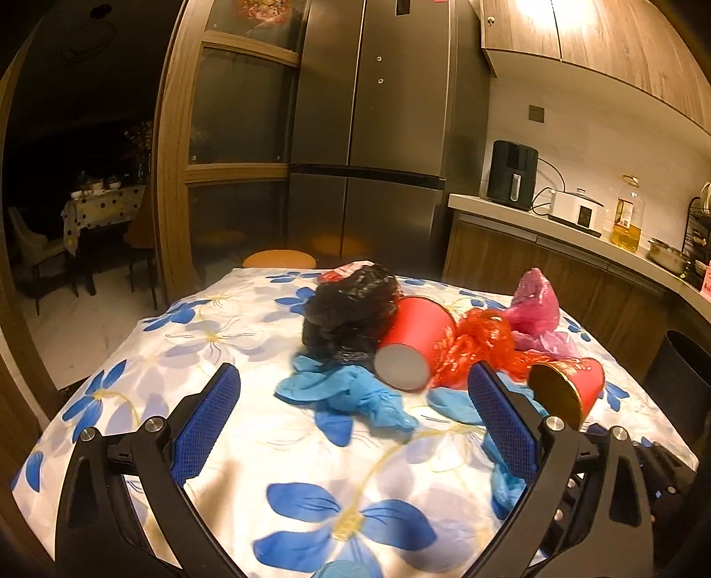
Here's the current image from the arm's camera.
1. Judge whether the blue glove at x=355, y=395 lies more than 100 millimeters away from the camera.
yes
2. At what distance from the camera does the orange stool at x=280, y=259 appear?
1081 millimeters
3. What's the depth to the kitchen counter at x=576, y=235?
663 millimeters
